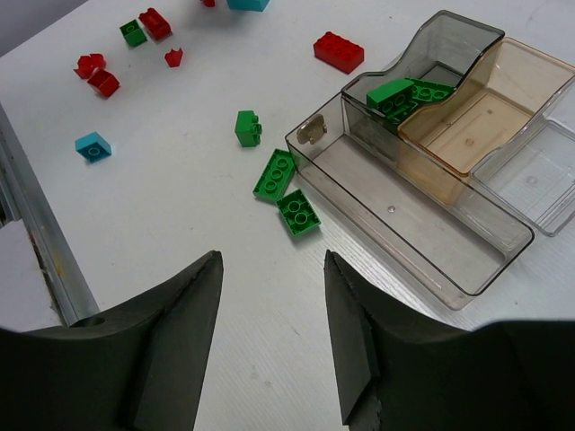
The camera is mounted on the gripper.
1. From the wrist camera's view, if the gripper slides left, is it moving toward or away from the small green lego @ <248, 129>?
toward
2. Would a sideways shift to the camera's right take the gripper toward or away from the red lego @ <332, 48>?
toward
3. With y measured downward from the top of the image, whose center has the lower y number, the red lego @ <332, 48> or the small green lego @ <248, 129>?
the red lego
